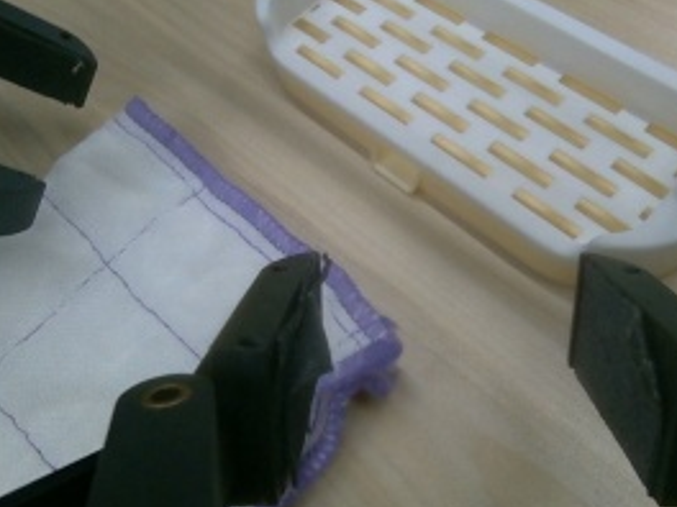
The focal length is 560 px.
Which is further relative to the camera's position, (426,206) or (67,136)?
(67,136)

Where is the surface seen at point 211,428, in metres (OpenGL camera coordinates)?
(-0.014, -0.019, -0.062)

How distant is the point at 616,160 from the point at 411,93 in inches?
2.63

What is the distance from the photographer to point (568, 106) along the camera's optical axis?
0.167 meters

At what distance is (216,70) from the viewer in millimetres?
216

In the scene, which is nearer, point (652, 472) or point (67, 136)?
point (652, 472)

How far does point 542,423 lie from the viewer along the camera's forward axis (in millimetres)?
139

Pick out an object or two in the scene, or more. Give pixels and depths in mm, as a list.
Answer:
- rack (496,90): 174 mm

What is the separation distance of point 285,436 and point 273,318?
0.052 feet

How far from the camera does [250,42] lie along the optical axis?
22.1cm

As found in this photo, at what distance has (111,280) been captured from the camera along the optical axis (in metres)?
0.182

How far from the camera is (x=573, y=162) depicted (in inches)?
6.22

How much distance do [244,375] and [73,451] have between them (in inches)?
4.45

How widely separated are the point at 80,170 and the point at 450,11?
0.140 m

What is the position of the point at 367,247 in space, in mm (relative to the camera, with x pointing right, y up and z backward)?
(9, 2, -171)

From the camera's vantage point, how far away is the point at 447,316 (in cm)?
15.7

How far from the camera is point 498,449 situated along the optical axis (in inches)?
5.44

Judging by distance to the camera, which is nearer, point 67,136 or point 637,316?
point 637,316
